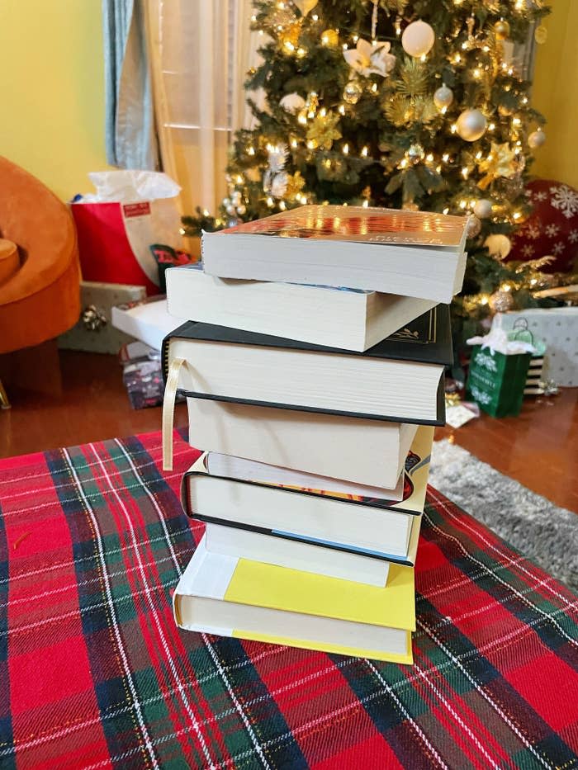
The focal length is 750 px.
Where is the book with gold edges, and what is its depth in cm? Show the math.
Location: (345, 250)
Edges: (201, 245), (464, 252)
Size in the image = sqrt((464 - 201)^2 + (252 - 245)^2) = 263 px
Physical size ≈ 14.1 cm
Depth = focal length * physical size / size in the image = 750 * 14.1 / 263 = 40.2 cm
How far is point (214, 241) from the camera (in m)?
0.412
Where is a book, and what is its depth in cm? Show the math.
Location: (319, 370)
Edges: (163, 360), (442, 377)
Size in the image = sqrt((442 - 163)^2 + (377 - 360)^2) = 280 px
Physical size ≈ 15.6 cm
Depth = focal length * physical size / size in the image = 750 * 15.6 / 280 = 41.8 cm
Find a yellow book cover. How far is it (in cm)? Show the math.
Location: (297, 607)
Edges: (177, 590), (414, 623)
Size in the image = sqrt((414 - 177)^2 + (623 - 590)^2) = 239 px
Physical size ≈ 14.2 cm
Depth = focal length * physical size / size in the image = 750 * 14.2 / 239 = 44.6 cm
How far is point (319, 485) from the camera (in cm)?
44.9
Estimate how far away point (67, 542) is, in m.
0.517
